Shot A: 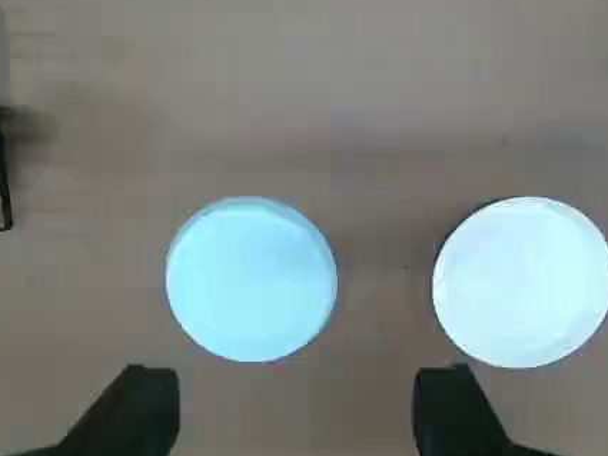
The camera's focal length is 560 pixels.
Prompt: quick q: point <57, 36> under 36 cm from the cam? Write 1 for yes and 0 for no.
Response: 0

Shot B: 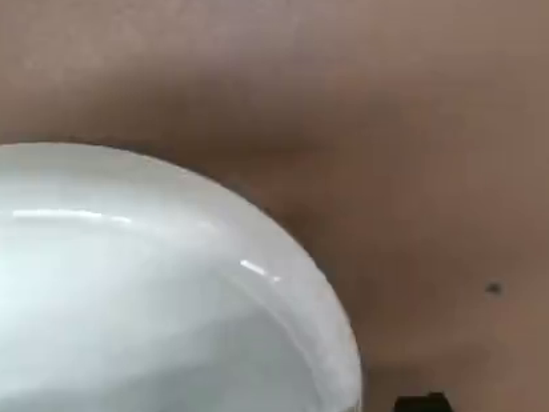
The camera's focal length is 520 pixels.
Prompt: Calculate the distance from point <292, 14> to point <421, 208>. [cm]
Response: 7.0 cm

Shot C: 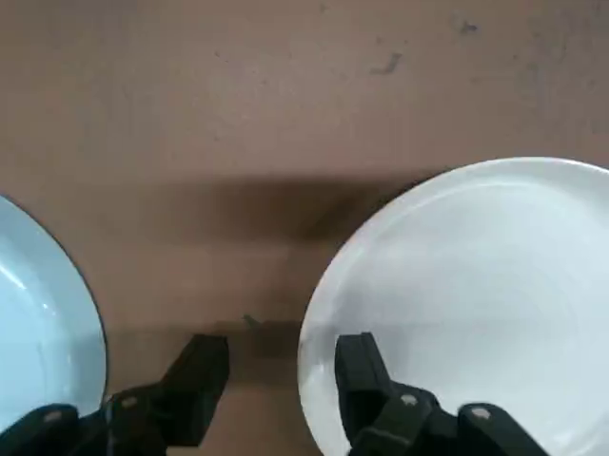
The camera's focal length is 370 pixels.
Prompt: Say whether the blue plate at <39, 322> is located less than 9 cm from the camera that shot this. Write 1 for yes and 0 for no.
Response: 0

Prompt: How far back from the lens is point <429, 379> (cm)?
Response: 18.5 cm

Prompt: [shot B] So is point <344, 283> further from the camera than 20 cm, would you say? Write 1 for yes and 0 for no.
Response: 0

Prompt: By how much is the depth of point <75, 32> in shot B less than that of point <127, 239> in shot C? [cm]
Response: 2.8 cm

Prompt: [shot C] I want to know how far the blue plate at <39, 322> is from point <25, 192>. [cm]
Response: 6.0 cm

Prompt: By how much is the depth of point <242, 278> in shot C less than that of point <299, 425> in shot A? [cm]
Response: 46.1 cm

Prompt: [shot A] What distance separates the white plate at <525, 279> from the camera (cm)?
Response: 56.3 cm

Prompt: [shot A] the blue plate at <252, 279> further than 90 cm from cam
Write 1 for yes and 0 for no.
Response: 0

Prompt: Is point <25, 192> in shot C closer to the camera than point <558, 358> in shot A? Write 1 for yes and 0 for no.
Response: 1

